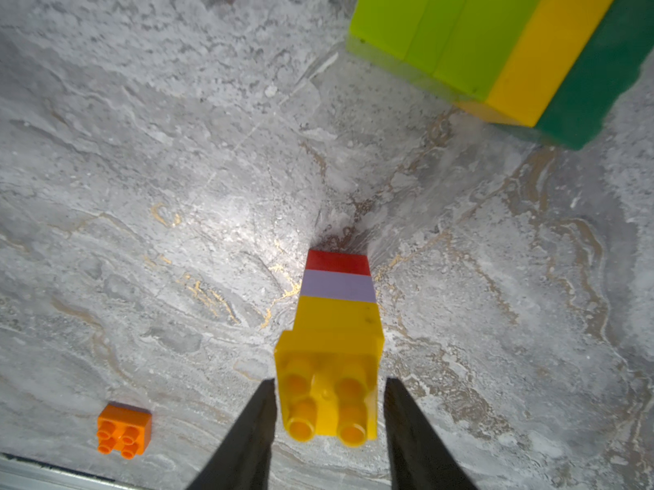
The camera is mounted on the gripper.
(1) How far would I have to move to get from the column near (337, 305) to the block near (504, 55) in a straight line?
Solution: Approximately 0.094 metres.
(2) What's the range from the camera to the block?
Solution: 0.084 metres.
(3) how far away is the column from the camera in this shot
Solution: I'd say 0.104 metres.
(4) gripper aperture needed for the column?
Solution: 0.032 metres, roughly.
